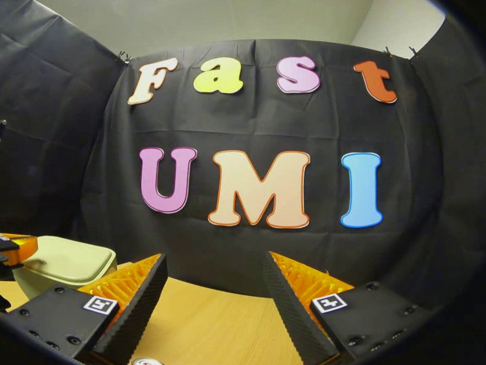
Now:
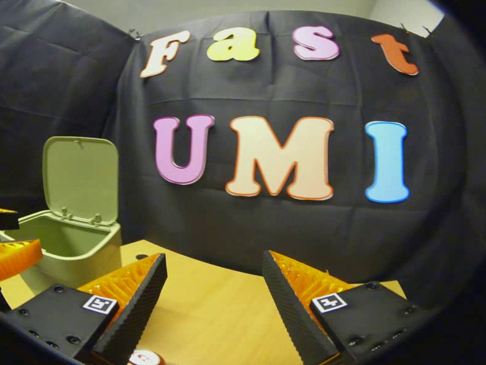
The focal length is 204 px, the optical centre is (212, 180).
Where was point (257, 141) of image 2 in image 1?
[238, 175]
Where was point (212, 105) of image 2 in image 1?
[196, 137]
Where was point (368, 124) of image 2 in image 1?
[343, 156]
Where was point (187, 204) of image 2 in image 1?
[171, 231]
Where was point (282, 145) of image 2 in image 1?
[261, 179]
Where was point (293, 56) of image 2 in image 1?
[275, 89]
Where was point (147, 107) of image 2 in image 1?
[133, 135]
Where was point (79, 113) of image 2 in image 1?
[68, 137]
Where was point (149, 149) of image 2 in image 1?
[135, 177]
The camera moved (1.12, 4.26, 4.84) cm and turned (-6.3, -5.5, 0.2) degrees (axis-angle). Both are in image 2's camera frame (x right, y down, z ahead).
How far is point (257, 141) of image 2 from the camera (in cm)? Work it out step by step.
Match in image 1: (238, 175)
Lens distortion: too large to triangulate
Estimated depth ≈ 62.5 cm
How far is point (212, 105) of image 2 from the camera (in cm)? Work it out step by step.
Match in image 1: (196, 137)
Lens distortion: too large to triangulate
Estimated depth ≈ 70.4 cm
